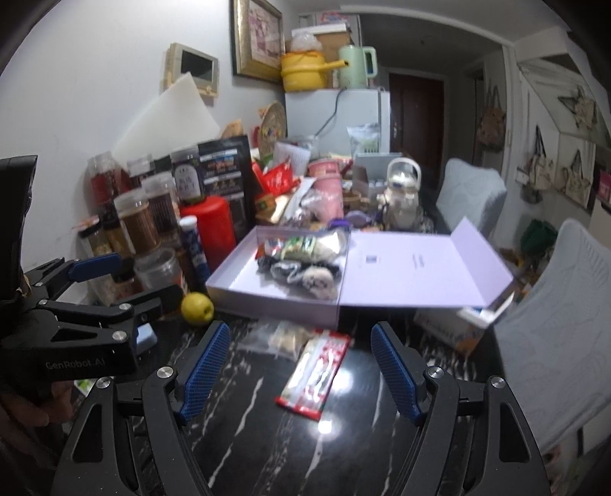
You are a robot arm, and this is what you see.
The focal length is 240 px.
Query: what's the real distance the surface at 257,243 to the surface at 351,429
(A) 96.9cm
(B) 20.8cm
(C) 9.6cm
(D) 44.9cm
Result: D
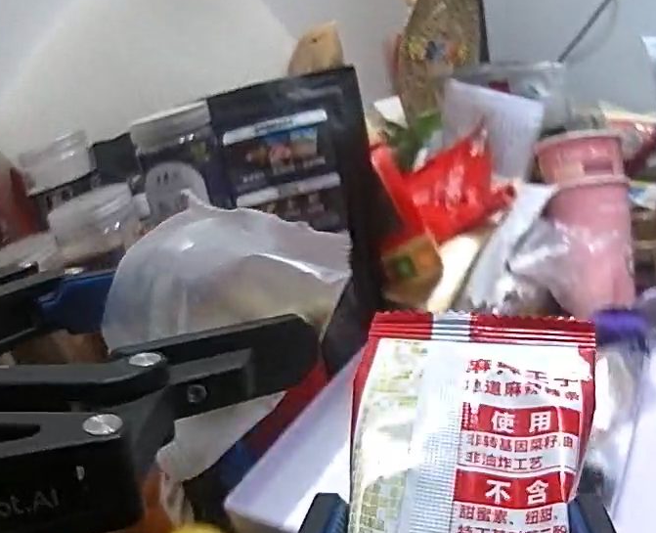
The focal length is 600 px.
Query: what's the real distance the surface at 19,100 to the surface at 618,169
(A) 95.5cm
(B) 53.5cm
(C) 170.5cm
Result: B
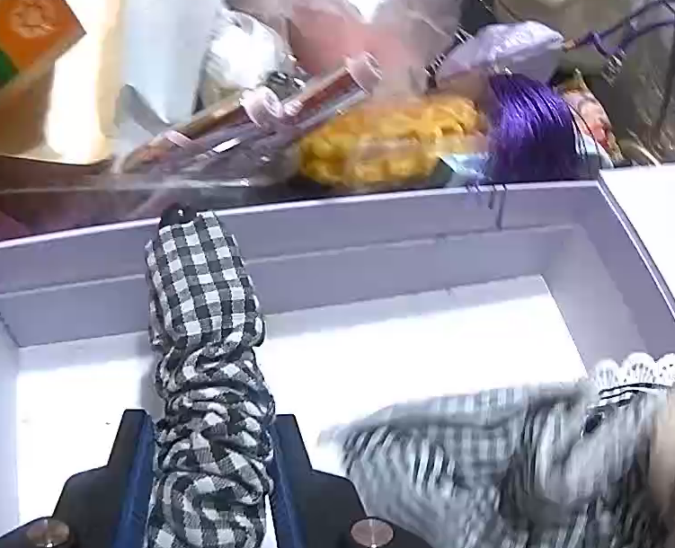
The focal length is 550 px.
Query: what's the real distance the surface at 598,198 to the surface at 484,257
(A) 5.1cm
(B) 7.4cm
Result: A
